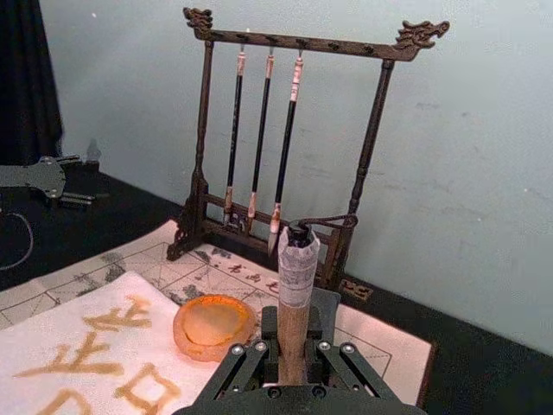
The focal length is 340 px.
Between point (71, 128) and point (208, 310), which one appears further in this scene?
point (71, 128)

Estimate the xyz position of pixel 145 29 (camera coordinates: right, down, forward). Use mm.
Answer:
(-264, -365, 691)

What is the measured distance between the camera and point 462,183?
45.7 cm

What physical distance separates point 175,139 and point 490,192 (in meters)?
0.584

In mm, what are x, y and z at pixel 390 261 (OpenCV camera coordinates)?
(185, 85, 540)

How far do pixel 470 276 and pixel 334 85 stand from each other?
0.343m

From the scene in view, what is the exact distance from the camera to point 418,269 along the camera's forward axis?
520 millimetres

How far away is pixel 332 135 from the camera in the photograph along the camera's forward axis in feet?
1.766

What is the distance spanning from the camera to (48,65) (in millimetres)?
889

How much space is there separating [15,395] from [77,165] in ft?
1.098

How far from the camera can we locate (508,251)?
1.477 ft

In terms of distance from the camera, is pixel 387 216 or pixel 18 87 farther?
pixel 18 87

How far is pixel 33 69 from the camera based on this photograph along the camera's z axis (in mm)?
867

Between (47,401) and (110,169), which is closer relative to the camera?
(47,401)

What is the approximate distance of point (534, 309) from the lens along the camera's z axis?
1.485 ft

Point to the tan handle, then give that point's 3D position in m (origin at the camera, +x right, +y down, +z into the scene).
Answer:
(293, 333), at (0.007, 0.050, 0.135)

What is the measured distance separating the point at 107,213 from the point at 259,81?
40.0 cm

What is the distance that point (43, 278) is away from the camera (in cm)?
46.9
